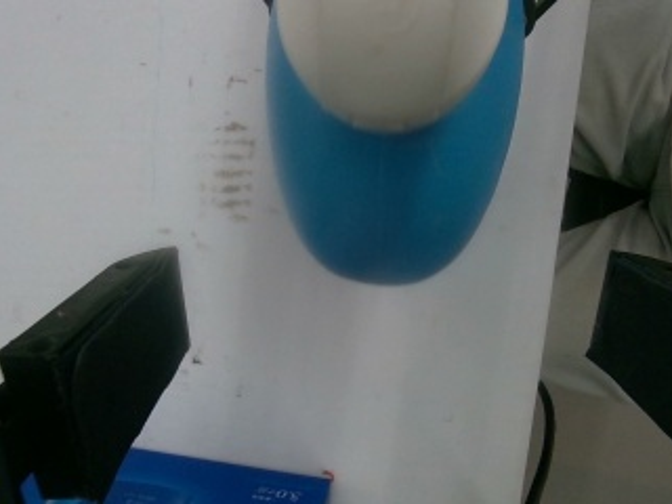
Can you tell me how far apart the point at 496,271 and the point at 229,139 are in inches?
8.49

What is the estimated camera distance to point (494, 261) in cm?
32.2

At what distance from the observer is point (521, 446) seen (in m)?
0.331

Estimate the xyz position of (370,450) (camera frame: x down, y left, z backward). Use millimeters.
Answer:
(151, -26, -345)

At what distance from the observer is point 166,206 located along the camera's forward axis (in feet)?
1.138

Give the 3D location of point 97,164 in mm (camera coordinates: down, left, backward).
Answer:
(-67, 182, -350)

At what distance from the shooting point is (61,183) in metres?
0.355

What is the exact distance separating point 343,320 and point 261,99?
0.564ft

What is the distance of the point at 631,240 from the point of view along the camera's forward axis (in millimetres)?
450

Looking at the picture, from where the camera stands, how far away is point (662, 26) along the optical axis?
39.7 centimetres

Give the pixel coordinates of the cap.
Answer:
[391, 51]

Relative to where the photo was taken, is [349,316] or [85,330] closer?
[85,330]

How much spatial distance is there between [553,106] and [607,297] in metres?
0.263

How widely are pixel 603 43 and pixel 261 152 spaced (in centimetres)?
33.3

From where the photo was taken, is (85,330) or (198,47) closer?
(85,330)

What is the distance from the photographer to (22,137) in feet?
1.167

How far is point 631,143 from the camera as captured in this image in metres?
0.433

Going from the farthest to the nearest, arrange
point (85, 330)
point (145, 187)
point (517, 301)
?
point (145, 187)
point (517, 301)
point (85, 330)
